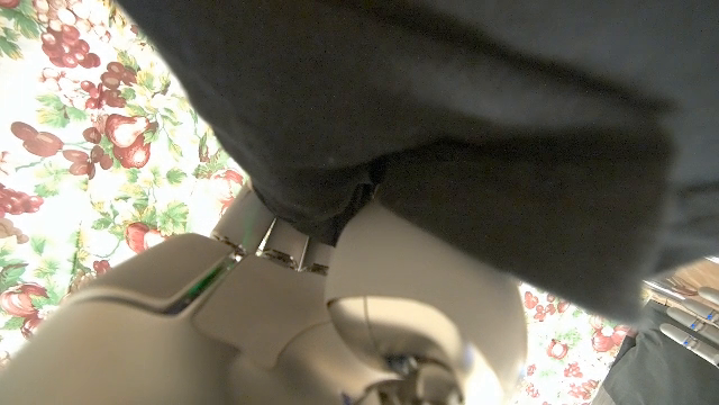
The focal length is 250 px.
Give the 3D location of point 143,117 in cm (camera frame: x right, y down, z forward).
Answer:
(-37.2, -14.8, 43.8)

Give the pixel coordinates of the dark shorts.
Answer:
(472,134)

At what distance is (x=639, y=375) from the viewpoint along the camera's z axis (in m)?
1.25

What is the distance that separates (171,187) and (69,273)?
9.63 inches

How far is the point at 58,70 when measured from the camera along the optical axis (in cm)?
38.4

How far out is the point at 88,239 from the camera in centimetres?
45.4

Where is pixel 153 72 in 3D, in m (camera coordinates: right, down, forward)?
(-0.347, -0.217, 0.430)

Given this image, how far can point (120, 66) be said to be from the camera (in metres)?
0.42

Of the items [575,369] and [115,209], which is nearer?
[115,209]

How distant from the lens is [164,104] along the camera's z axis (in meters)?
0.44

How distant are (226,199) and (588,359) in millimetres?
1142

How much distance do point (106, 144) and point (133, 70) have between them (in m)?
0.13

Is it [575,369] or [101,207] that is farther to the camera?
[575,369]

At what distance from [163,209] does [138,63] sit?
0.766ft

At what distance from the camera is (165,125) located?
0.45 m

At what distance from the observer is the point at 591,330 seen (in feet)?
2.56

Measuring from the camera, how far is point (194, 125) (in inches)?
17.82
